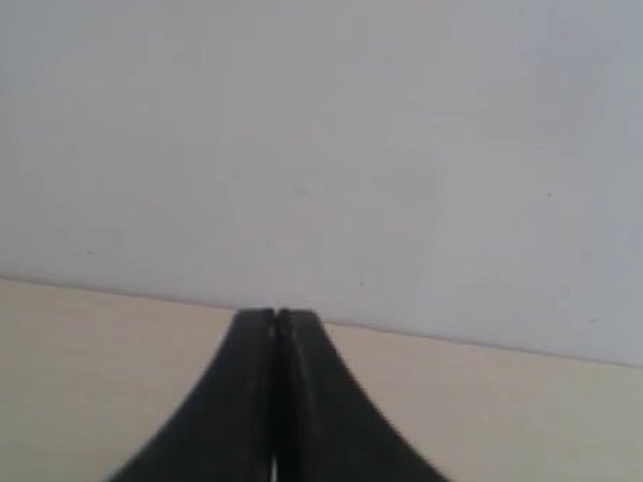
**Estimate depth: pixel (632, 300).**
approx. 72.8 centimetres

**What distance is there between pixel (632, 300) and pixel (176, 154)?**
approx. 45.8 centimetres

**Pixel (132, 89) to pixel (374, 16), how far?**
approx. 20.6 centimetres

**Check whether the distance from the camera to pixel (189, 83) exceeds 100 centimetres. (yes/no)**
no

